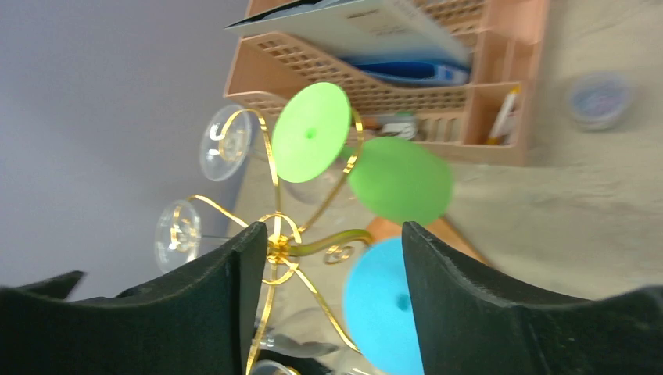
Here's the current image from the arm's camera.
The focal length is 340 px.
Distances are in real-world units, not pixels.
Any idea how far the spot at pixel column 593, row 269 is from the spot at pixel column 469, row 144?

208 millimetres

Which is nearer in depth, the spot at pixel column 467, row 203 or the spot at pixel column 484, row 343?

the spot at pixel column 484, row 343

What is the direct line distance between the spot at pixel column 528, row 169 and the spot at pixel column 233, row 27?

435 millimetres

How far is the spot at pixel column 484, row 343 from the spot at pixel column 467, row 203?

468 millimetres

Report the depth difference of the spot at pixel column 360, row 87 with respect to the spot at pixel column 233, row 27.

102 millimetres

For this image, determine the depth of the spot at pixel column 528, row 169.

464 millimetres

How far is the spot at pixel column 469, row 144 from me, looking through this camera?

431 millimetres

